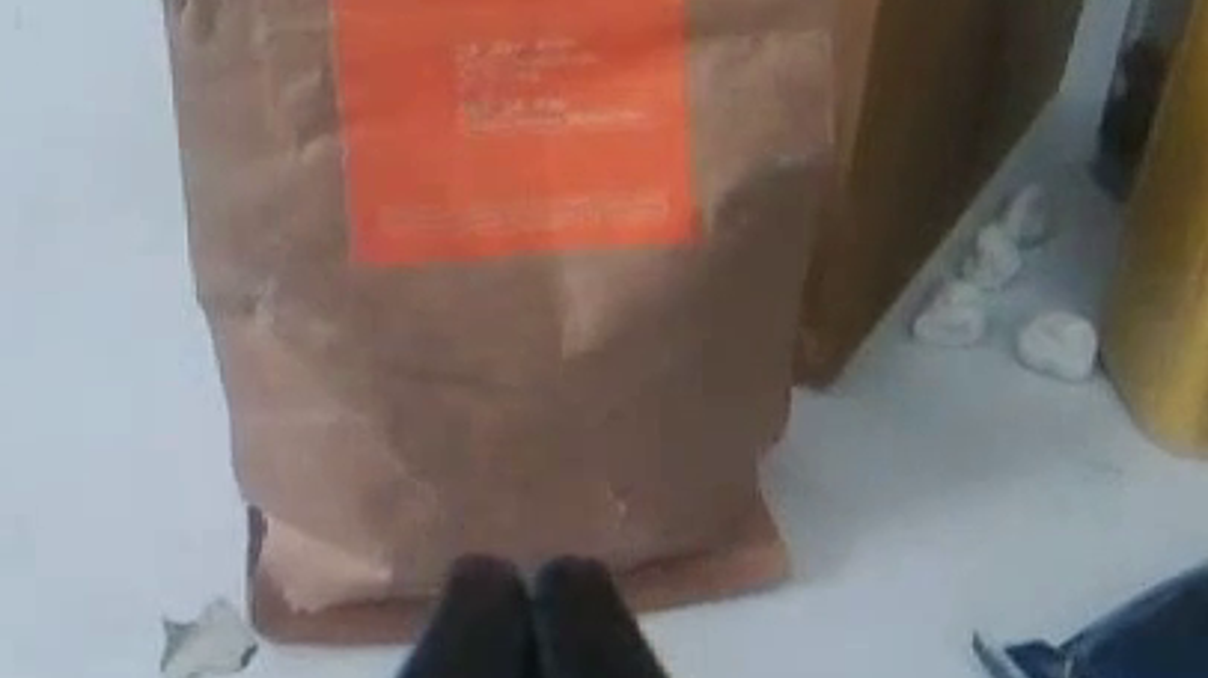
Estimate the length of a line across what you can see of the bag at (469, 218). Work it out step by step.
Actual size: about 12.3 cm
Edge pixels: (195, 253), (821, 175)
Size in pixels = sqrt((821 - 195)^2 + (253 - 175)^2) = 631 px
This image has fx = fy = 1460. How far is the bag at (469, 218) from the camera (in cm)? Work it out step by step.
Depth = focal length * actual size / size in pixels = 1460 * 12.3 / 631 = 28.5 cm
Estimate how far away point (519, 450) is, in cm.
30.0
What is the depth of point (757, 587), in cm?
34.1
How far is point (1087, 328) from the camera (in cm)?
39.9
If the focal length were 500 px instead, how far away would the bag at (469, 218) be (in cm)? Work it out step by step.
Depth = focal length * actual size / size in pixels = 500 * 12.3 / 631 = 9.7 cm
